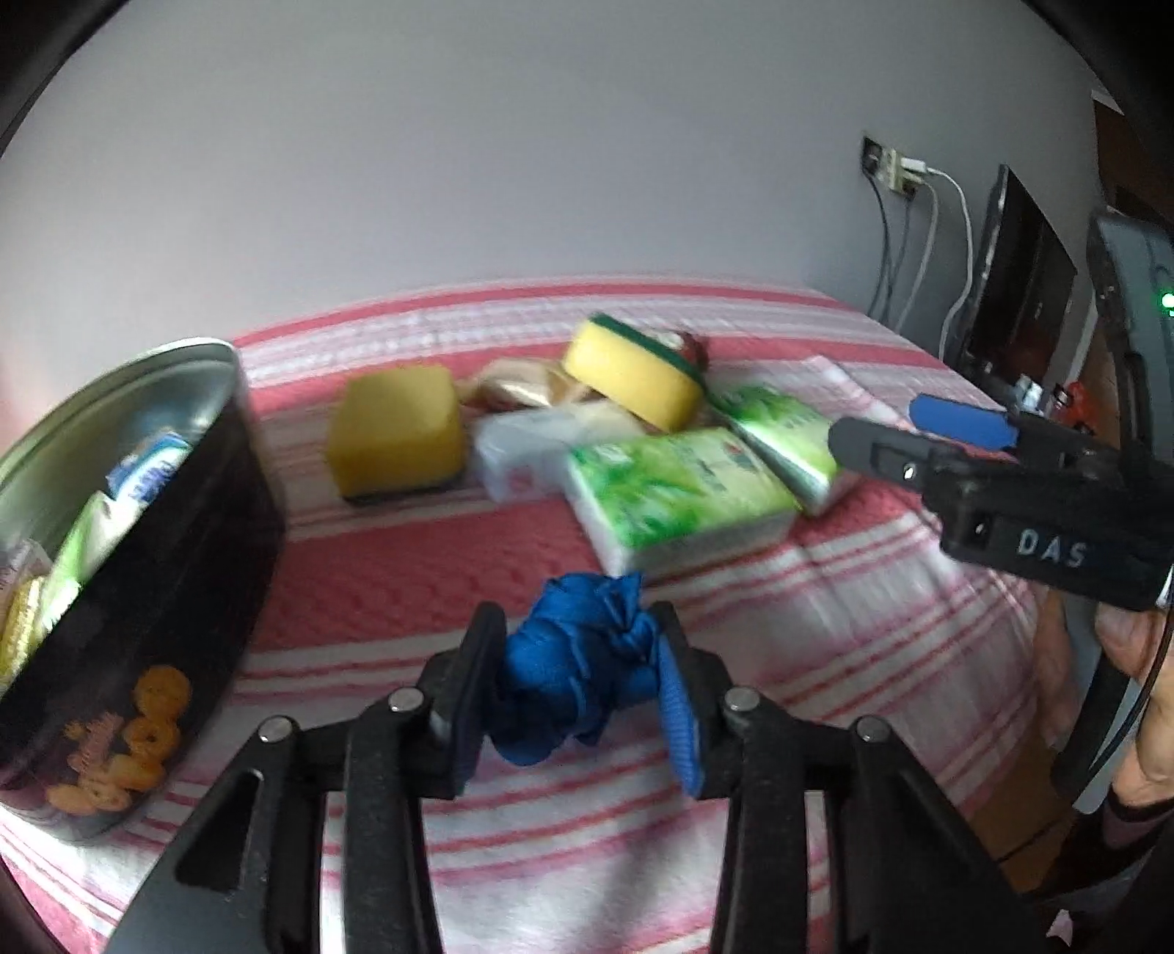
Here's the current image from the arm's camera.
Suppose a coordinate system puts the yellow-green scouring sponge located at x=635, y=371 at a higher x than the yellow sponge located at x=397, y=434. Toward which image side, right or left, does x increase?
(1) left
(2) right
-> (2)
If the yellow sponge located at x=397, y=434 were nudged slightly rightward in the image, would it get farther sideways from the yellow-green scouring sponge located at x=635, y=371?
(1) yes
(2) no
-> (2)
